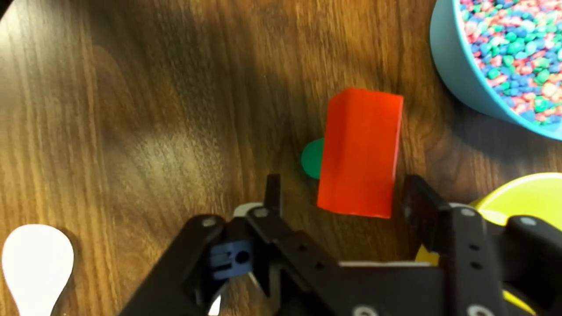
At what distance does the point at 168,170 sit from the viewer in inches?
8.60

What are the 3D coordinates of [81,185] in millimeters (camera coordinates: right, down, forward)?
(-130, 17, 207)

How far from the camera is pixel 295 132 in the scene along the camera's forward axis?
0.24m

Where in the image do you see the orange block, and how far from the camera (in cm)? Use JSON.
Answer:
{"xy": [360, 153], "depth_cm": 15.2}

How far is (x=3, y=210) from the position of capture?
19.8cm

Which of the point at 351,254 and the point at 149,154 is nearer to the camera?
the point at 149,154

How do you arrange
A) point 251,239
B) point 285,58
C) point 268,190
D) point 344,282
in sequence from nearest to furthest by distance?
1. point 344,282
2. point 251,239
3. point 268,190
4. point 285,58

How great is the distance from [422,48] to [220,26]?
0.529 feet

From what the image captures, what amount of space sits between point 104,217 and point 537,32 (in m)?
0.33

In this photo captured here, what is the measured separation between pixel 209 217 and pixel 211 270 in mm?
19

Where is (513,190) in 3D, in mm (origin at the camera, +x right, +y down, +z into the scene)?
(147, 20, 205)

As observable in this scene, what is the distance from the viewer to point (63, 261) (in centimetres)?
19.7

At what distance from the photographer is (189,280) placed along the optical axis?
0.290 feet

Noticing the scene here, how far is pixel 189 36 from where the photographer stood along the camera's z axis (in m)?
0.22

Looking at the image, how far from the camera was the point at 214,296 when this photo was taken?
113mm

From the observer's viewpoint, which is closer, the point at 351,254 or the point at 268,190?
the point at 268,190

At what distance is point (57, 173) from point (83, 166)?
1.5 cm

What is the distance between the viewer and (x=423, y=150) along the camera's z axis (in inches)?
10.18
